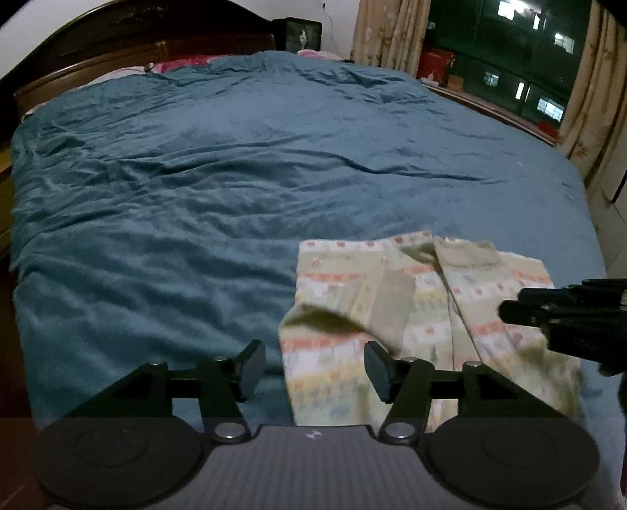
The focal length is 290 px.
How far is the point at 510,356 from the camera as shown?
8.81 inches

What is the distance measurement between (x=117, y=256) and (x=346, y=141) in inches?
19.56

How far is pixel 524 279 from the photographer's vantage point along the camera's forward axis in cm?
29.4

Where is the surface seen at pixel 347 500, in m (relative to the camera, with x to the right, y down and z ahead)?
(0.006, 0.040, 0.040)

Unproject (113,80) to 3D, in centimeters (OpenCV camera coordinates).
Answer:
(-94.9, -91.3, 87.8)

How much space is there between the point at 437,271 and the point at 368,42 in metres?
2.392

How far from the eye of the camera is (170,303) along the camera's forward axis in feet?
0.858

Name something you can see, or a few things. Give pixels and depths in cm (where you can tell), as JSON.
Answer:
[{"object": "blue bedspread", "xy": [195, 204], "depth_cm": 38.7}, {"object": "patterned shirt", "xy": [423, 325], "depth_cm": 25.1}, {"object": "dark window", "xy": [505, 59]}]

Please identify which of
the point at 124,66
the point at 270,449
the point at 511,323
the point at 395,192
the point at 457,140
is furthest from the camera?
the point at 124,66

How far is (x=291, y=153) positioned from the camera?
18.76 inches

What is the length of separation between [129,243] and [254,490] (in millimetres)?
368

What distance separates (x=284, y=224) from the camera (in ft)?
1.202

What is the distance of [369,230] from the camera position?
1.188 feet

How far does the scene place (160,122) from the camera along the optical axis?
0.640 m

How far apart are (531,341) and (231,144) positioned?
57.6 centimetres

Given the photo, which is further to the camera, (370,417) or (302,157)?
(302,157)

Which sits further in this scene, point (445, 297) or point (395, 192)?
point (395, 192)

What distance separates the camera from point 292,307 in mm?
247
